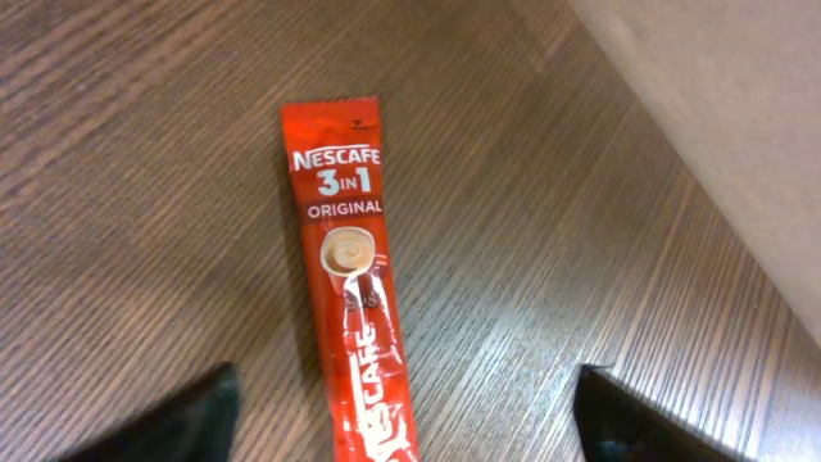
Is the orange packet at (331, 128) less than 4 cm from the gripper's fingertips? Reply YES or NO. NO.
